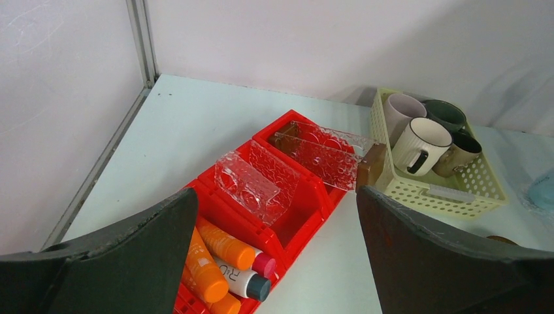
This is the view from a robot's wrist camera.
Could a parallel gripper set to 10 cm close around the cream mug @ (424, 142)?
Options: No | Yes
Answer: Yes
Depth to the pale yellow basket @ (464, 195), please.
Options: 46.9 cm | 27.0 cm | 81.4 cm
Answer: 46.9 cm
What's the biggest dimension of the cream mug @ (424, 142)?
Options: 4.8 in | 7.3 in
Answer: 4.8 in
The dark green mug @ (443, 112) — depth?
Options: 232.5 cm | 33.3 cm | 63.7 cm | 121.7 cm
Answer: 63.7 cm
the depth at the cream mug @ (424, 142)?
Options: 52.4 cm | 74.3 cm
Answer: 52.4 cm
